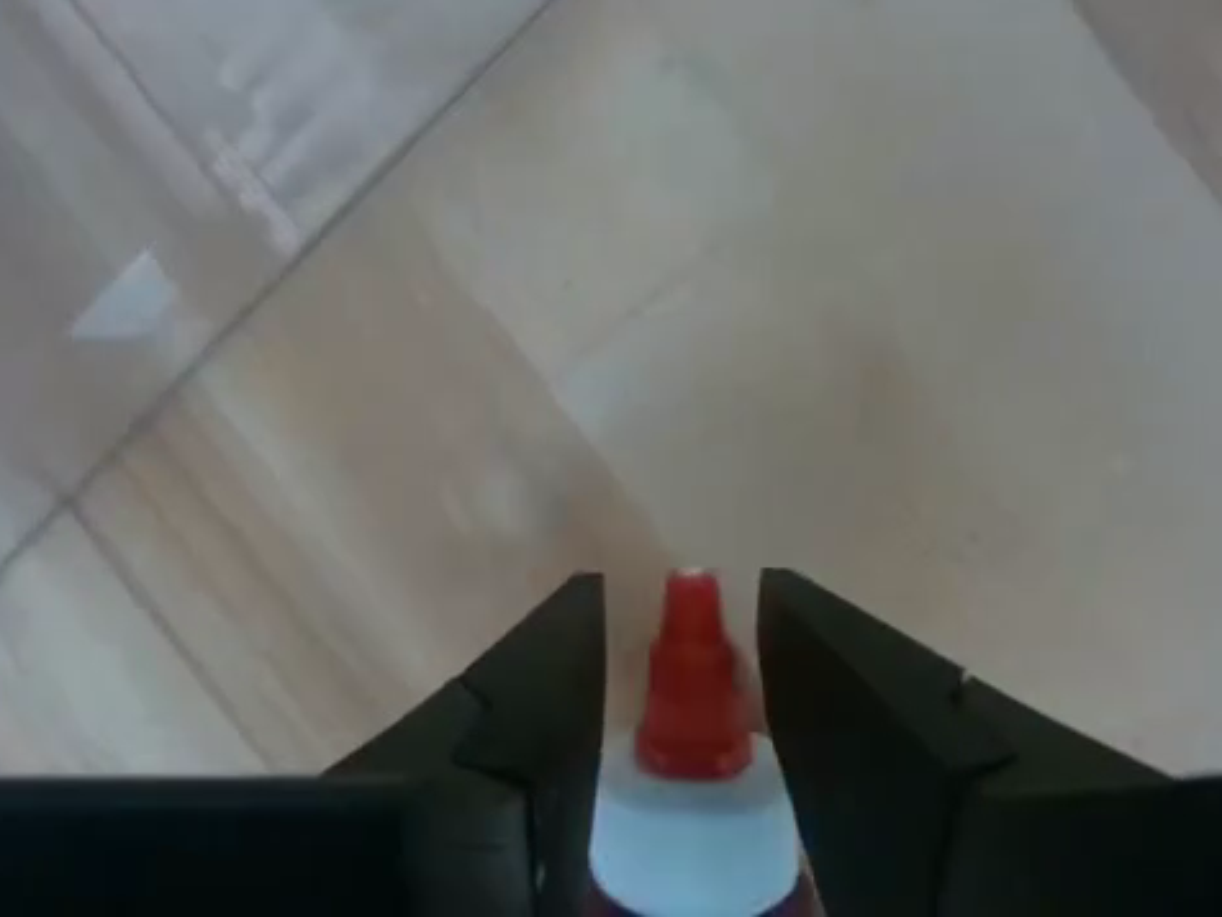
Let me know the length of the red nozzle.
2.9cm or so.
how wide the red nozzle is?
The red nozzle: about 1.3cm.
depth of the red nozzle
The camera is 11.5cm from the red nozzle.
